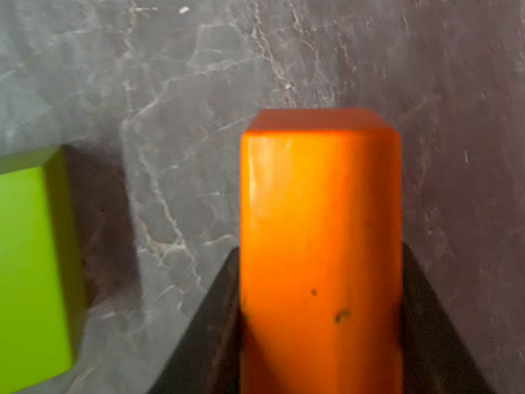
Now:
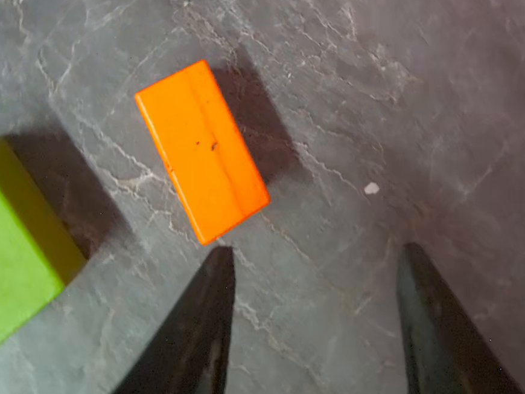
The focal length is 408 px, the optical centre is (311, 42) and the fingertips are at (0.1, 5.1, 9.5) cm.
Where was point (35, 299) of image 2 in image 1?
[46, 370]
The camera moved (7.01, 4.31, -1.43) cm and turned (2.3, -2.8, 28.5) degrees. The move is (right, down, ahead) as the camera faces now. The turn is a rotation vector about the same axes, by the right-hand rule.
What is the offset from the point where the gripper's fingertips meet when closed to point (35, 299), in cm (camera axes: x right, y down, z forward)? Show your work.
In image 1: (46, 370)
Lens distortion: small
Without the rotation = (46, 370) rotated by (-2.3, 2.8, -28.5) degrees = (257, 475)
Disparity in x = 257 − 35 = 222 px
Pixels from centre = 257 − 311 = -54 px
Depth = (focal length × move right − pixels from centre × move ahead) ÷ disparity = (408 × 7.01 − (-54) × (-1.43)) ÷ 222 = (2860.08 − 77.22) ÷ 222 = 2782.86 ÷ 222 = 12.5 cm
Right of the camera ≈ -8.5 cm
Down from the camera ≈ 7.4 cm
From the fingertips = (right, down, depth) − fingertips = (-8.5, 7.4, 12.5) − (0.1, 5.1, 9.5) = (-8.6, 2.3, 3.0) cm
Would the fingertips close on that exact spot? no
